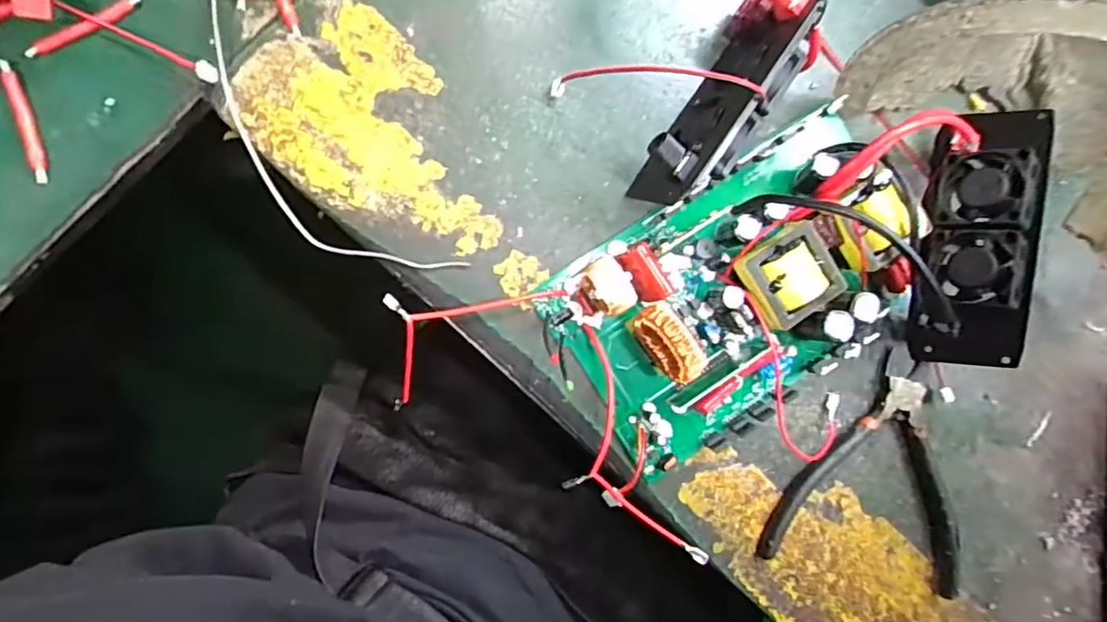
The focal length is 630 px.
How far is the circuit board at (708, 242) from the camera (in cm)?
34.5
